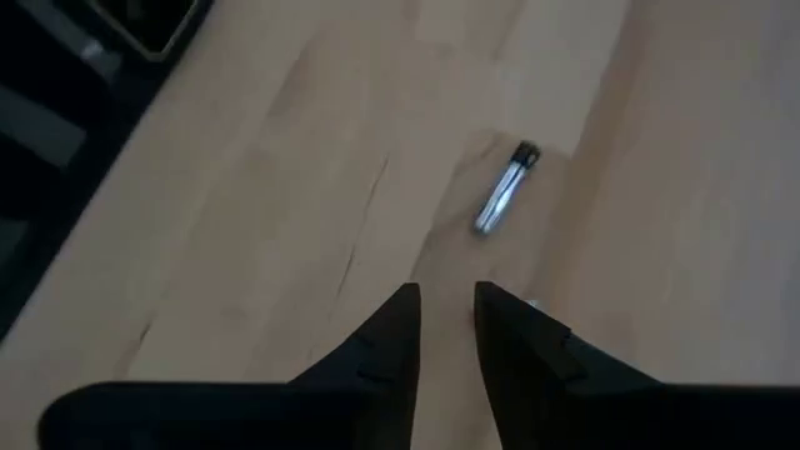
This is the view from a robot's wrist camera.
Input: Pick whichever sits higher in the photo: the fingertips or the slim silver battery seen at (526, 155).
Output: the slim silver battery seen at (526, 155)
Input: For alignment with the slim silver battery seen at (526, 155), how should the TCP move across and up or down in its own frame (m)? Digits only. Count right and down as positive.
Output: 0.041, -0.024
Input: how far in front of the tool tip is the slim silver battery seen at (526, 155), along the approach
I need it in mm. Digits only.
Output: 74
